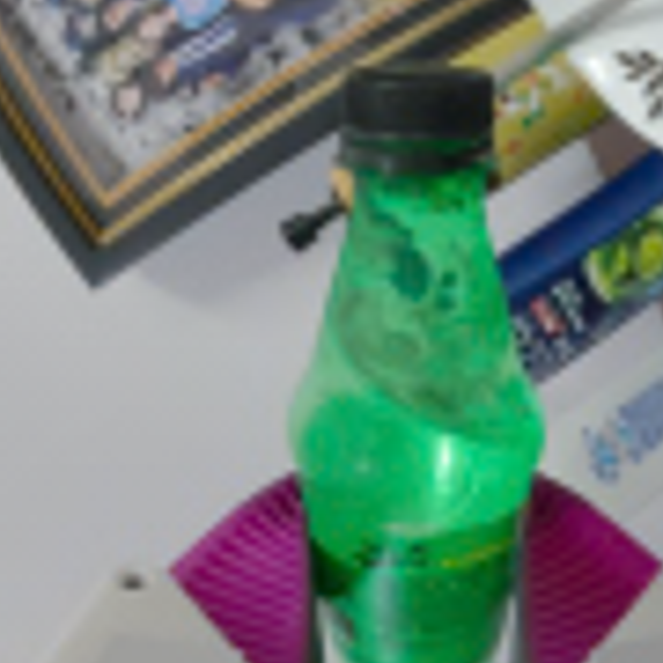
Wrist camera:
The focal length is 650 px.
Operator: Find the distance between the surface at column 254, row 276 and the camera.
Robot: About 48.4 cm
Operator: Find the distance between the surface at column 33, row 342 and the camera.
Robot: About 49.6 cm
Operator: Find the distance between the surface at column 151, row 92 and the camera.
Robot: About 37.6 cm
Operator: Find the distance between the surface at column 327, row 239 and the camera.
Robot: About 47.3 cm
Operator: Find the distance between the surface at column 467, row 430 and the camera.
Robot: About 10.3 cm
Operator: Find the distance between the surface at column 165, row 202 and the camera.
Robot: About 39.0 cm
